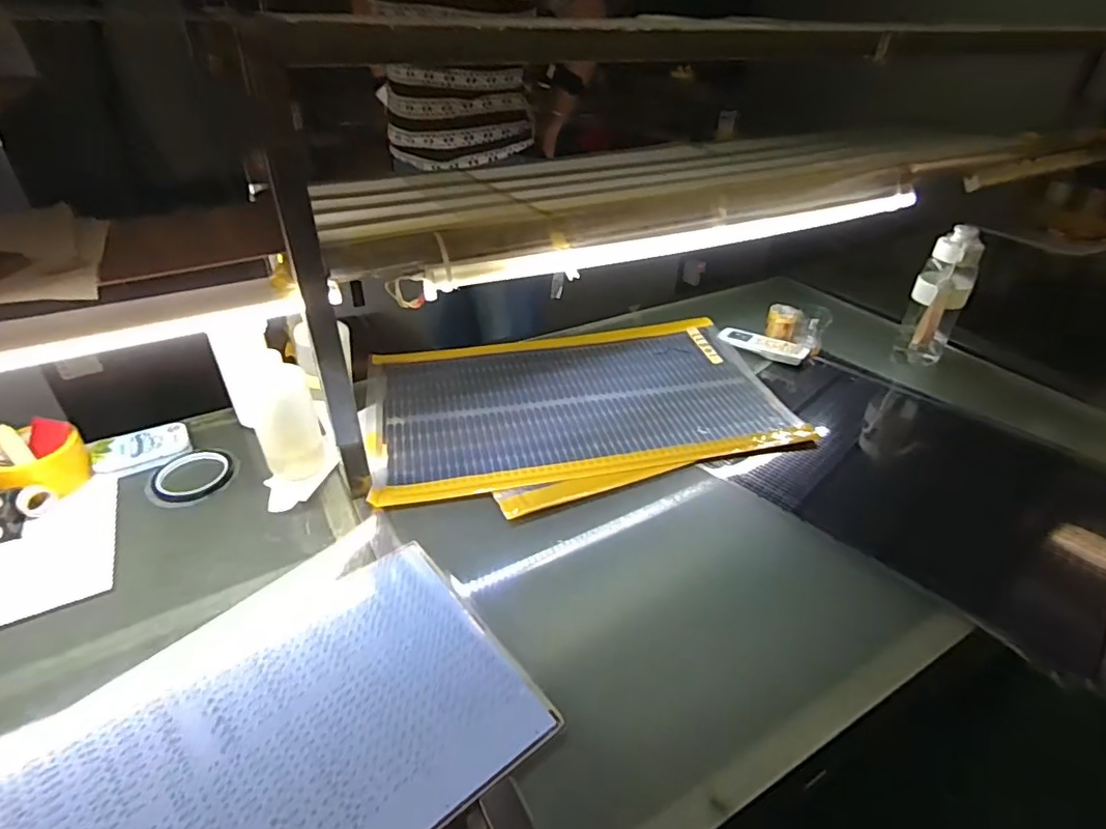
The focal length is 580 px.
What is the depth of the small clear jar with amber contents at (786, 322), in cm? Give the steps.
Edge pixels: (766, 317), (802, 325)
Real size ≈ 6.7 cm
Apparent size = √((802 - 766)² + (325 - 317)²) = 37 px
Depth = focal length · real size / apparent size = 580 · 6.7 / 37 = 105.0 cm
